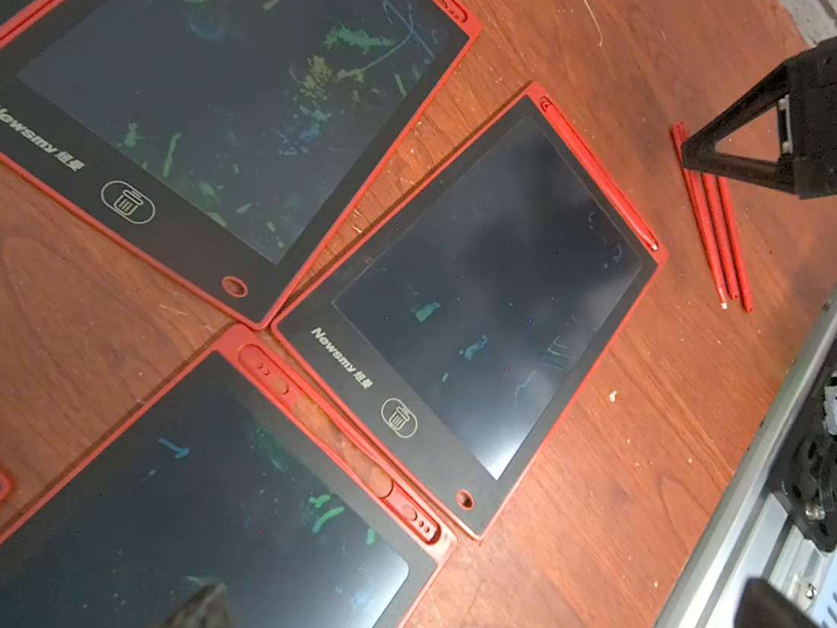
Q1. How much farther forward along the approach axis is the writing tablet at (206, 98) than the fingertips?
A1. 191 mm ahead.

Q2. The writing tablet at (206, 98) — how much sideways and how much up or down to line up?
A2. Correction is 131 mm left and 60 mm up.

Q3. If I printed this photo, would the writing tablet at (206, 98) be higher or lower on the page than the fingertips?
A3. In the photo, the writing tablet at (206, 98) appears higher than the fingertips.

